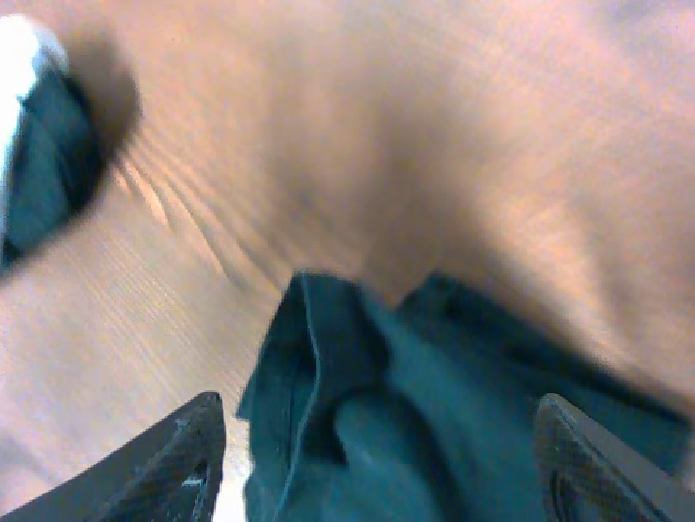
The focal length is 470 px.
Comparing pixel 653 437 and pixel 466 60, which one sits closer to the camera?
pixel 653 437

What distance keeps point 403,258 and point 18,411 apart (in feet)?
1.09

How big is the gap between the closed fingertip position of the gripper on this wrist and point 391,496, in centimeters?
9.7

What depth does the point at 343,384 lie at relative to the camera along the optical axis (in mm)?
191

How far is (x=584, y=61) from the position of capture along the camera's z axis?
24.6 cm

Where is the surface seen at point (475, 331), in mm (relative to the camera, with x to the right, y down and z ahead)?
(62, 34, 223)

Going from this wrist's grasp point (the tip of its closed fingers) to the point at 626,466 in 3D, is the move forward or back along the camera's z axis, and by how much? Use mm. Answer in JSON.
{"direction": "back", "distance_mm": 30}

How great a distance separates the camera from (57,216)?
389mm

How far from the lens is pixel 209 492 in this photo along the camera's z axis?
9.1 cm

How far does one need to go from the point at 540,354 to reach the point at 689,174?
4.30 inches

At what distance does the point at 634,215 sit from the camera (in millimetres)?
214

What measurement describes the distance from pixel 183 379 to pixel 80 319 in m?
0.12

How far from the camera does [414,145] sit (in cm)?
28.1

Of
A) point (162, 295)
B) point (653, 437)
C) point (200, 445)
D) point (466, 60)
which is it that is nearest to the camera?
point (200, 445)

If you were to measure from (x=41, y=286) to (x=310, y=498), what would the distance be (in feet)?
1.11

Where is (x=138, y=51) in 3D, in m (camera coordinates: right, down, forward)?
(-0.194, -0.196, 0.450)

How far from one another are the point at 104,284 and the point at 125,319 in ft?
0.14

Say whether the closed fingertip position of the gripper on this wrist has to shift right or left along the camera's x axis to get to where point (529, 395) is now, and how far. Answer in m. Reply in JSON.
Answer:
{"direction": "right", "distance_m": 0.068}

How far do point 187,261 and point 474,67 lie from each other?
0.761 feet

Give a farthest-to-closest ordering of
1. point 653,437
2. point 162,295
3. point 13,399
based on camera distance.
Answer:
point 13,399 → point 162,295 → point 653,437

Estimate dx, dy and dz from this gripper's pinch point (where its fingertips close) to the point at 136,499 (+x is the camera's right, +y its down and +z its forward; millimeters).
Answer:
(-35, -2, -29)

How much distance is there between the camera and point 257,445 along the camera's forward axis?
21.8 cm

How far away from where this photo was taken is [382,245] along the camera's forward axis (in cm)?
27.2

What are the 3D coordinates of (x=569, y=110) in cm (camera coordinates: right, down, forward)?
(11.9, -8.0, 24.2)

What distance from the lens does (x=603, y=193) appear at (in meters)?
0.22

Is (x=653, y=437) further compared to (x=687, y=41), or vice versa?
(x=687, y=41)

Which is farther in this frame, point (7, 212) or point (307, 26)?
point (7, 212)
